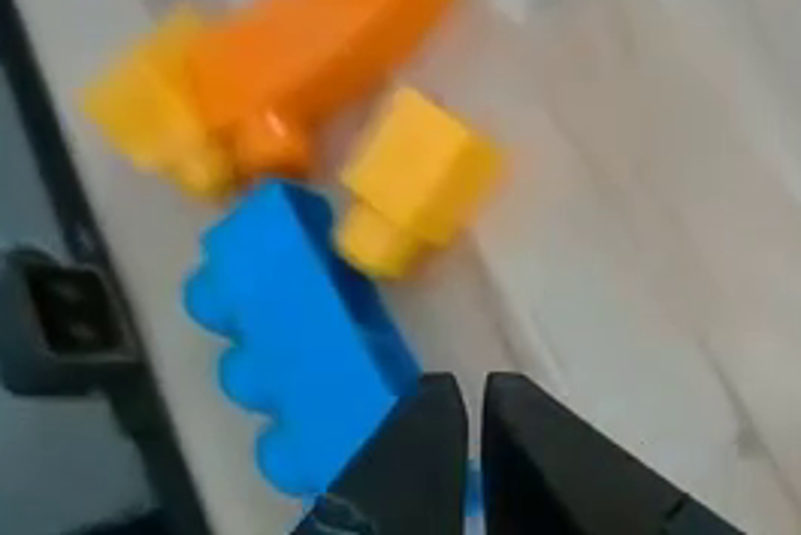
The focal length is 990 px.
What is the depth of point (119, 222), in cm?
40.5
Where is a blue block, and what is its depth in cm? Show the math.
Location: (315, 367)
Edges: (223, 377), (376, 291)
Span in the image = sqrt((376 - 223)^2 + (377 - 291)^2) = 176 px
Real span ≈ 6.0 cm
Distance from the camera = focal length * real span / span in the image = 990 * 6.0 / 176 = 33.8 cm
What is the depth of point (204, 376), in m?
0.373
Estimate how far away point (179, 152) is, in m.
0.353
